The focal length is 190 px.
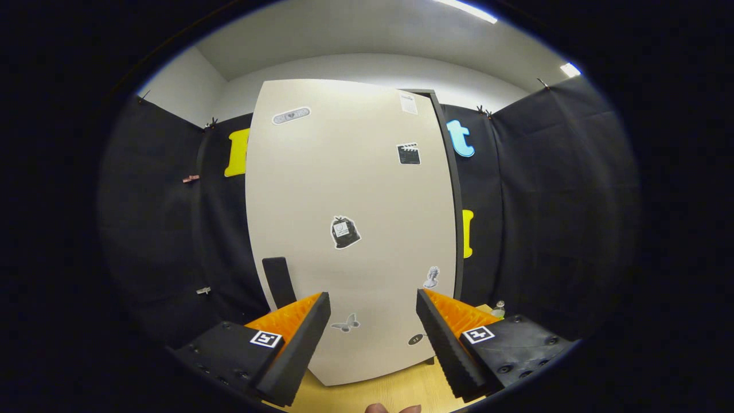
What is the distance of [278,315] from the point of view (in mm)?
101

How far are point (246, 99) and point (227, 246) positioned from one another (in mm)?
1057

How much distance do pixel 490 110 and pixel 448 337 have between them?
1440 millimetres

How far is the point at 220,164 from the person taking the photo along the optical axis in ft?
2.409

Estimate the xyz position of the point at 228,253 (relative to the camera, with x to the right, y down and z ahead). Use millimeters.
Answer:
(-719, 229, 722)

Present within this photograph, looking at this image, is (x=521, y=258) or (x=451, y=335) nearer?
(x=451, y=335)

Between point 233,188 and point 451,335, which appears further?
point 233,188

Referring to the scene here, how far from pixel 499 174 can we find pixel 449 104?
568 mm

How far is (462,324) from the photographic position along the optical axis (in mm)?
86

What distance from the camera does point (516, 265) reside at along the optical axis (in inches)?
29.55

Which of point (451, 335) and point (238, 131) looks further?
point (238, 131)

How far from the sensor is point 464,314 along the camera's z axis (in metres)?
0.096

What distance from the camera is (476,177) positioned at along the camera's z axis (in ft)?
2.855

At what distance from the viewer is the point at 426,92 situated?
0.302 metres

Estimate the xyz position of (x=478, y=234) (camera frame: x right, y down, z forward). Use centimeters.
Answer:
(55.5, 12.1, 86.5)

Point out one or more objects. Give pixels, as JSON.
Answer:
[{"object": "shoe cabinet door", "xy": [350, 229]}]

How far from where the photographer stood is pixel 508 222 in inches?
32.48

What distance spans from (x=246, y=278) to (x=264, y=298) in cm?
14.6
